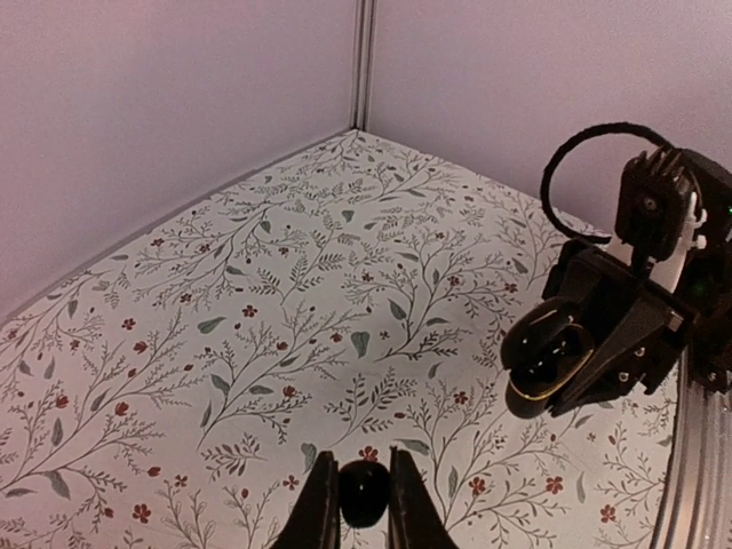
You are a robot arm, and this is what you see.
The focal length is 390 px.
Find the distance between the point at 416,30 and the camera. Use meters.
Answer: I'd estimate 0.666 m.
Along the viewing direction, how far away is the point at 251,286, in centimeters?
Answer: Maybe 43.9 cm.
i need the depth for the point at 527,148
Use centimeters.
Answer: The camera is 66.3 cm from the point at 527,148.
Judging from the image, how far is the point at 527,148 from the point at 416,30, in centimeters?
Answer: Close to 31.6 cm.
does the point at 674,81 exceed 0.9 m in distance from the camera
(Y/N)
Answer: N
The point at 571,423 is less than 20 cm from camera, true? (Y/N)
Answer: N
